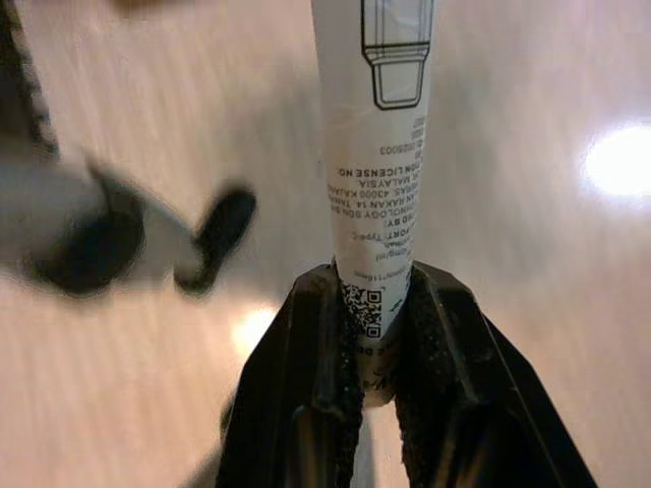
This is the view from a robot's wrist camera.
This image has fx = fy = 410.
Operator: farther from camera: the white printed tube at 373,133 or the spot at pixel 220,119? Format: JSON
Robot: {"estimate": "spot at pixel 220,119"}
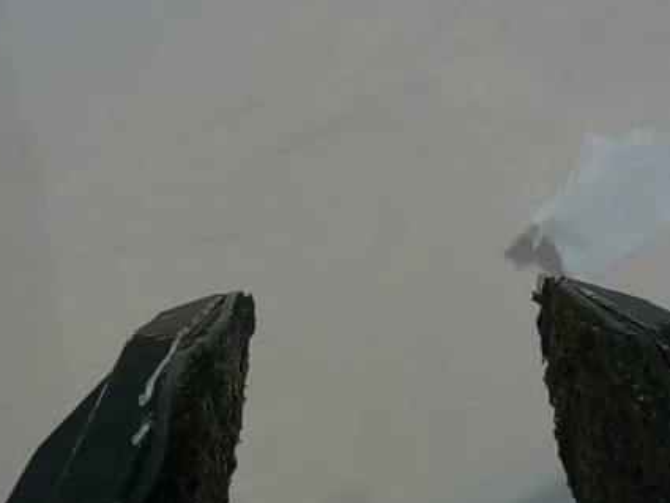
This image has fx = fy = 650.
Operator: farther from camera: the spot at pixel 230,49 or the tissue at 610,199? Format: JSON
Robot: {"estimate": "spot at pixel 230,49"}
